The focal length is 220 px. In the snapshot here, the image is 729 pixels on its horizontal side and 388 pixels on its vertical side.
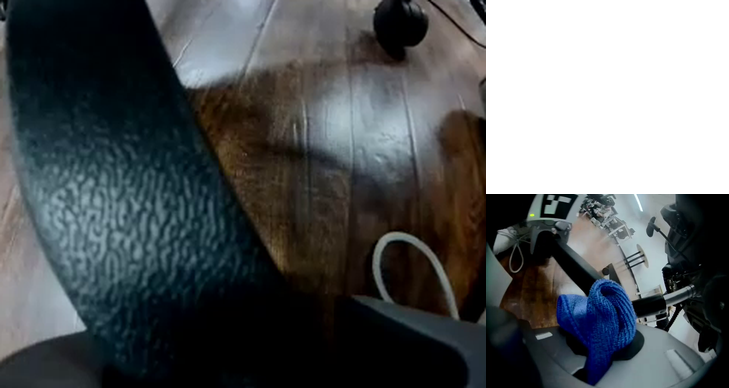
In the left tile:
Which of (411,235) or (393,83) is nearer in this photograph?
(411,235)

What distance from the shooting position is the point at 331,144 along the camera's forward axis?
0.16 meters

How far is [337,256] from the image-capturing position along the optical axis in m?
0.14

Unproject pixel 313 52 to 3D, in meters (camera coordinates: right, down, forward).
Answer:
(0.069, -0.150, 0.201)

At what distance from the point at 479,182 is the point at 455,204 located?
0.06m

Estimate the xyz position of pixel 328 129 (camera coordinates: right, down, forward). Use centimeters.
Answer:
(6.9, -5.4, 16.9)

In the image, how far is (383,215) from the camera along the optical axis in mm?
144

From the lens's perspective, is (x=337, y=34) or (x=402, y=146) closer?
(x=402, y=146)

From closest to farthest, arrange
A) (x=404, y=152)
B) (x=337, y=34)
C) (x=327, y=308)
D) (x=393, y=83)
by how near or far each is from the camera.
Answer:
(x=327, y=308)
(x=404, y=152)
(x=393, y=83)
(x=337, y=34)

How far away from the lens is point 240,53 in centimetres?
19.6

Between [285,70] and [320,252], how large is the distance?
0.545ft

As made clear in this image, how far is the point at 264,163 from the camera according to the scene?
6.22 inches

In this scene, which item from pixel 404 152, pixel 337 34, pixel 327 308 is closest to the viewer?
pixel 327 308

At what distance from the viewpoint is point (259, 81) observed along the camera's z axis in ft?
0.60

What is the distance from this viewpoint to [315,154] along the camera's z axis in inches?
6.34

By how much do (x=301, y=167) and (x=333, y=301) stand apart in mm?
96

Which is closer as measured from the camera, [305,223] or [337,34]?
[305,223]

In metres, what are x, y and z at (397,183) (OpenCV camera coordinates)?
(0.125, -0.009, 0.153)

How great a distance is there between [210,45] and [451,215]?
0.921 feet

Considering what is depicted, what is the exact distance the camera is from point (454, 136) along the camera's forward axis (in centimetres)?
17.1

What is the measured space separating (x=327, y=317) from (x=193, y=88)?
0.20 metres

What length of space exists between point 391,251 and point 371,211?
34mm

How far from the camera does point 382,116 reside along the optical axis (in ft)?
0.58
